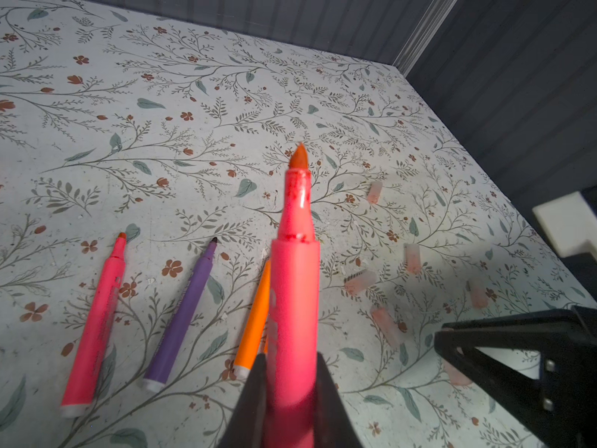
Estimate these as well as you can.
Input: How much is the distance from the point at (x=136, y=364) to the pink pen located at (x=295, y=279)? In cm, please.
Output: About 18.2 centimeters, straight-line.
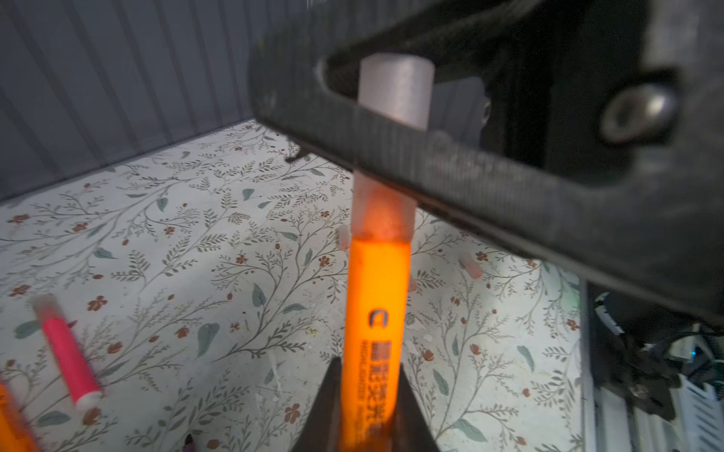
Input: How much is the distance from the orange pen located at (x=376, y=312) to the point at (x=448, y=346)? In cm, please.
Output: About 26.5 centimeters, straight-line.
